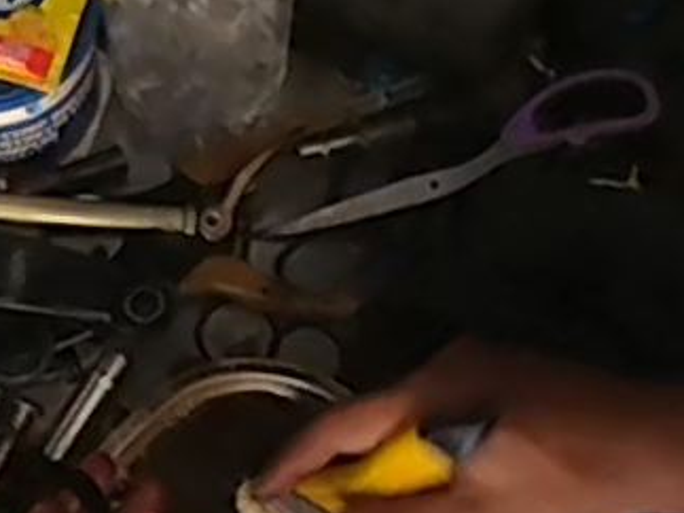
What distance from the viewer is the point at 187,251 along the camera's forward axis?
59.0cm

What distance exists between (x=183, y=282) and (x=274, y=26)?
140mm

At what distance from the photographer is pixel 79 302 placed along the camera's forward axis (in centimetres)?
55.2

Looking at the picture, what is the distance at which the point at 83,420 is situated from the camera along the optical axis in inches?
21.79

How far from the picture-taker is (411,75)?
2.102ft

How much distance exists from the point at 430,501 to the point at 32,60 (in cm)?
25.5

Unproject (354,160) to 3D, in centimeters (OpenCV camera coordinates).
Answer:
(0.5, -4.9, 62.5)

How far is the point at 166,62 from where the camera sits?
0.61 meters

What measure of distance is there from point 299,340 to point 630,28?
0.22 metres

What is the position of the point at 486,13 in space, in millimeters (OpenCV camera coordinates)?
(66, -113, 580)

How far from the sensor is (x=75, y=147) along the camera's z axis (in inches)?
24.05

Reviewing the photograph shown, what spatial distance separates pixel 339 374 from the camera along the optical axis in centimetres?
58.7

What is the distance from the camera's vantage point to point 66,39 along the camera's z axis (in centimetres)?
53.0

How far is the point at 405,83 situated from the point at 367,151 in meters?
0.05

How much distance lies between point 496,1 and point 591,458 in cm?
23.0

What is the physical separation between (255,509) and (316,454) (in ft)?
0.23

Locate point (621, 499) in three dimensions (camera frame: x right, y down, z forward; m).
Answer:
(0.099, 0.088, 0.443)

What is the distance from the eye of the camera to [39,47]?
0.53 m
